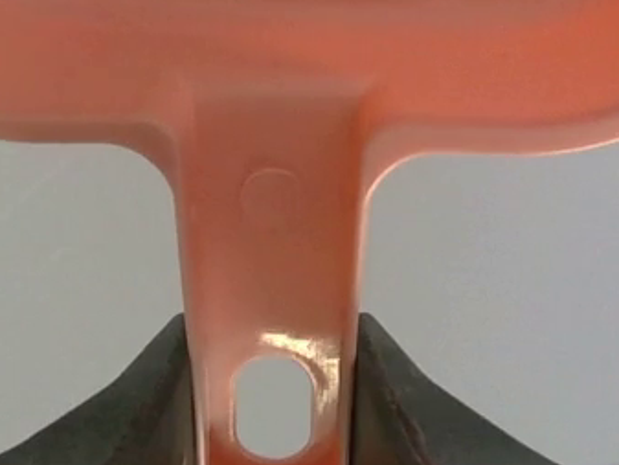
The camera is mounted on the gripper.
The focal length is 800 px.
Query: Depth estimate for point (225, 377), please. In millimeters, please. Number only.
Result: 123
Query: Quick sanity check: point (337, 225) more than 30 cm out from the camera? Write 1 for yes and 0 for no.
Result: 0
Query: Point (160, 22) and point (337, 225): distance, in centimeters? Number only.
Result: 4.0
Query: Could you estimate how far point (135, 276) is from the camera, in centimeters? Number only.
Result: 26.1
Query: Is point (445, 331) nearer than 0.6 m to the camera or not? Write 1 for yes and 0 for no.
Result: 1
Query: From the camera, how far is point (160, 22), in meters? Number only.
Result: 0.117
